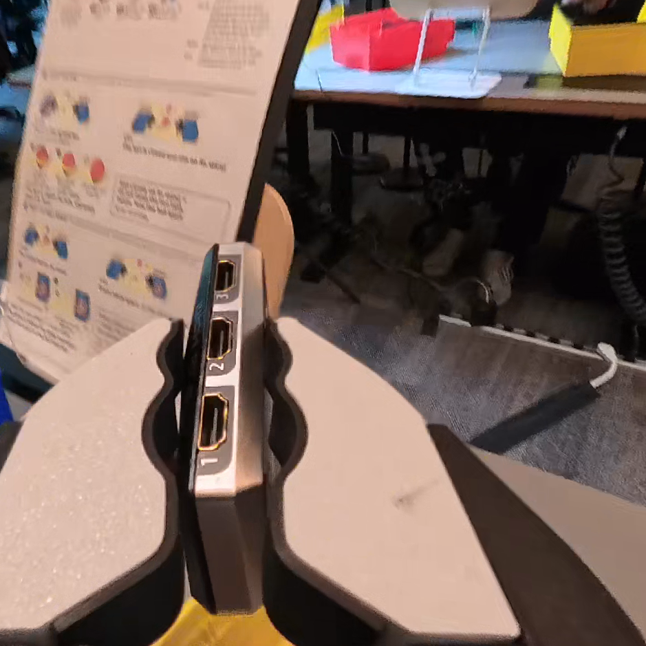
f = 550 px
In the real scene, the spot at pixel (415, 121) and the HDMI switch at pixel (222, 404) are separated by 63.7 inches, point to point.
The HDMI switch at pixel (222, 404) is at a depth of 4.5 inches.
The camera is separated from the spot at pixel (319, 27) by 80.1 inches.
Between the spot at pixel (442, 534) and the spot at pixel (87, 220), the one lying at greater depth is the spot at pixel (87, 220).
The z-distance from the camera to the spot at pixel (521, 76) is 60.6 inches.
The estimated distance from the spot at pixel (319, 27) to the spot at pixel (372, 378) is 86.0 inches.
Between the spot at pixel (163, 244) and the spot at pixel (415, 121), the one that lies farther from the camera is the spot at pixel (415, 121).
